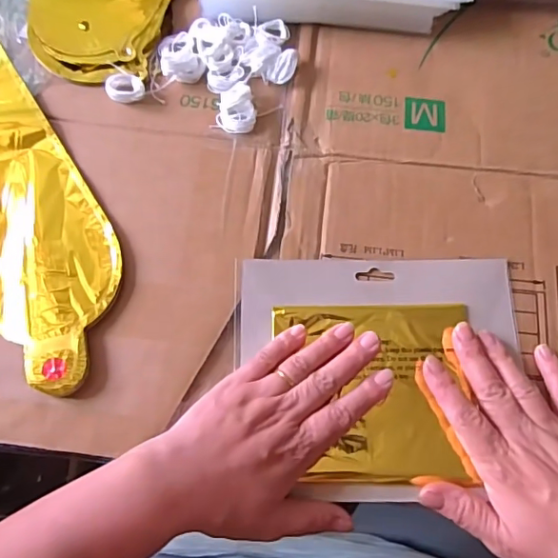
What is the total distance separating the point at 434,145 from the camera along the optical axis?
431 millimetres

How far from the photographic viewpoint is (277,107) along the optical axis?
448 mm

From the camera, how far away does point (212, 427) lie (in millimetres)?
322

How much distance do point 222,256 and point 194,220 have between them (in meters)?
0.038

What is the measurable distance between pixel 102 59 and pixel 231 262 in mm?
220

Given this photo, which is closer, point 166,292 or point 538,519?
point 538,519

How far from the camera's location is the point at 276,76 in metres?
0.450

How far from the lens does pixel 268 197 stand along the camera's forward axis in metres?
0.416

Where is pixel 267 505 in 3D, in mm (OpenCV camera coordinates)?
(-7, 134, 317)

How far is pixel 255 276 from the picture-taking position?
39.2cm

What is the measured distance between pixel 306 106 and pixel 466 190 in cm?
14.8

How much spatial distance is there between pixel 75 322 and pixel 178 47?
0.256 m

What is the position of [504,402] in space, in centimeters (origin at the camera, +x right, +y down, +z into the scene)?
(14.5, 7.9, 34.2)

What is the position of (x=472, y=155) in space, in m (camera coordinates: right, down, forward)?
(0.155, -0.099, 0.426)

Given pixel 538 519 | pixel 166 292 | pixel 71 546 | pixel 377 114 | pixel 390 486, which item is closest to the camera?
pixel 71 546

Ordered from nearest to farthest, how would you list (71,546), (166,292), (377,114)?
1. (71,546)
2. (166,292)
3. (377,114)

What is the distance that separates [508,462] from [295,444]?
131 mm

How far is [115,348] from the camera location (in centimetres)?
37.1

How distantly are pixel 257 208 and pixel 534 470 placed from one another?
0.846ft

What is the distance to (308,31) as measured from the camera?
1.577 ft

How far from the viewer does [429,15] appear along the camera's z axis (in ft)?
1.502

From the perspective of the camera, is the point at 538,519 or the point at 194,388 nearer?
the point at 538,519

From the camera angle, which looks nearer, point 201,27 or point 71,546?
point 71,546
